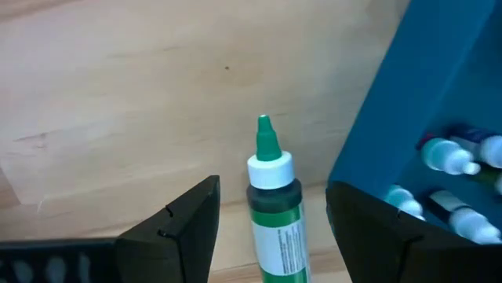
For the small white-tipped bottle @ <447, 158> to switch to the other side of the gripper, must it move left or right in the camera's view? left
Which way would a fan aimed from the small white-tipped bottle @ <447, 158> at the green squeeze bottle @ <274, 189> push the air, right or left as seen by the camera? left
